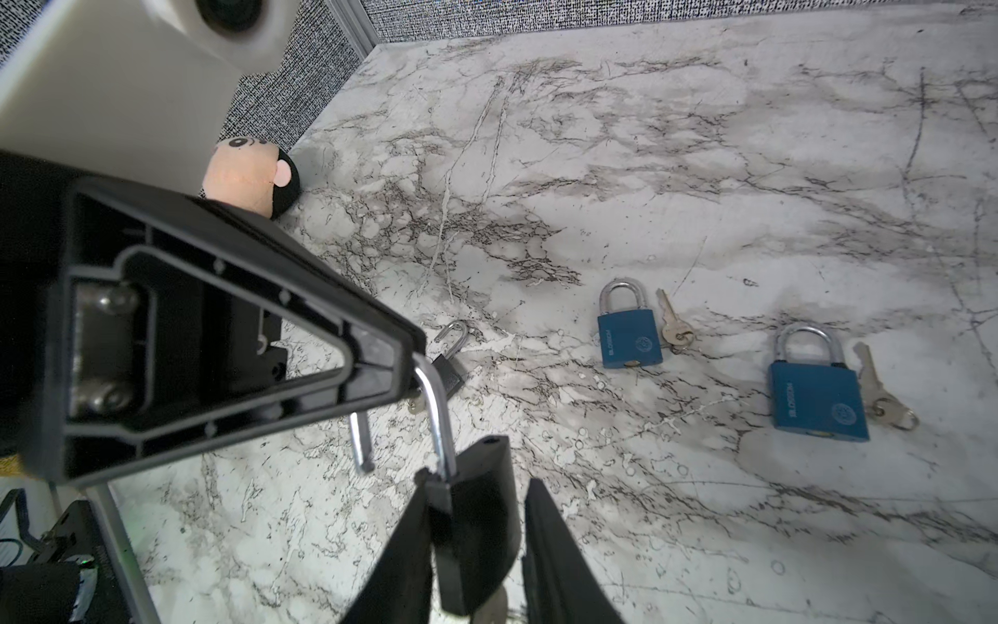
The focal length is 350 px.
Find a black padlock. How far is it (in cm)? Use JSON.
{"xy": [452, 375], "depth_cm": 27.6}
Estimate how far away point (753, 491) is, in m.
0.19
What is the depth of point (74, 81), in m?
0.08
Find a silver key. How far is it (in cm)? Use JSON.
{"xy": [881, 404], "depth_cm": 18.5}
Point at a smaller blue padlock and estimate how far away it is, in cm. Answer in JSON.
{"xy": [629, 332], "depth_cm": 23.7}
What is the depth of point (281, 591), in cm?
25.7
